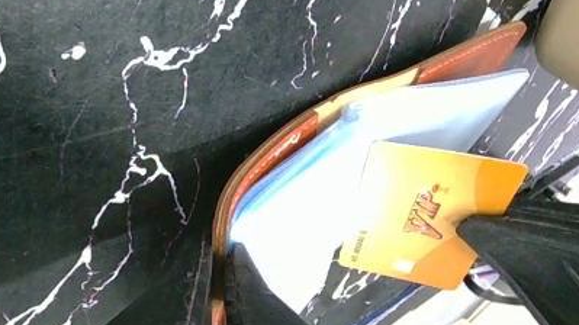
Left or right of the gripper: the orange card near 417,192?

right

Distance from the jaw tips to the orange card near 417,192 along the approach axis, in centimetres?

5.0

